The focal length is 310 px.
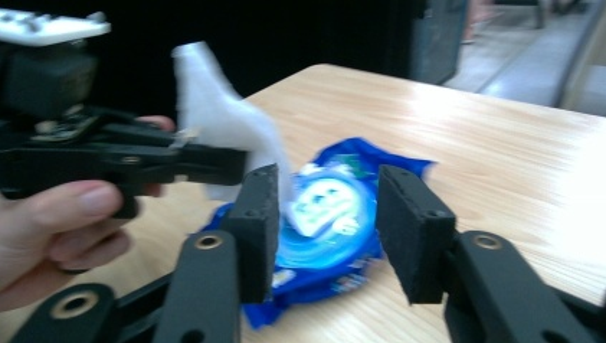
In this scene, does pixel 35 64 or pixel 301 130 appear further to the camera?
pixel 301 130

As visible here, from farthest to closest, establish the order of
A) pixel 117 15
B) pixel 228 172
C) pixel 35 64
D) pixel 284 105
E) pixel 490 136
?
pixel 117 15
pixel 284 105
pixel 490 136
pixel 228 172
pixel 35 64

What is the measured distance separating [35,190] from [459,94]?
0.51 m

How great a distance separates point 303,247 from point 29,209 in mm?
177

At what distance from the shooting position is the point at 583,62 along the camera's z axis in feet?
4.11

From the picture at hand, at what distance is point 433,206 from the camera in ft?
0.24

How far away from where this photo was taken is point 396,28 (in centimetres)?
130.1

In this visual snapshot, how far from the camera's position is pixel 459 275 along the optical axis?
0.07m

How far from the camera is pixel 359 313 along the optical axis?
8.99 inches

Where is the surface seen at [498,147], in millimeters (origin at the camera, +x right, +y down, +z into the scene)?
(227, -28, 360)

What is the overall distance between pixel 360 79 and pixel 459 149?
25.4 centimetres

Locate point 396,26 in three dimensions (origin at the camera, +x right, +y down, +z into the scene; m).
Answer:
(0.390, -0.604, 1.299)

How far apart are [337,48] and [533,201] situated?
4.252ft

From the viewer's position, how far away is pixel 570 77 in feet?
4.44

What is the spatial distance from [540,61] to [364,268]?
244.4cm

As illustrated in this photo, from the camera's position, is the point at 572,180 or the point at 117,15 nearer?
the point at 572,180

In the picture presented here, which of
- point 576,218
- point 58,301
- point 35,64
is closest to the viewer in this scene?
point 58,301

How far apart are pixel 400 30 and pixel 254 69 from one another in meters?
0.64

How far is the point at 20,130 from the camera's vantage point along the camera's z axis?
0.16m

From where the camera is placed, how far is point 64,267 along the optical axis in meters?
0.20

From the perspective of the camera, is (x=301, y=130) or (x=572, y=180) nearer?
(x=572, y=180)

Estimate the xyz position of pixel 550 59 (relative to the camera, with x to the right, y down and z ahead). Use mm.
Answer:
(1596, -719, 2000)

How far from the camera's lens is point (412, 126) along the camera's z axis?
0.42 m
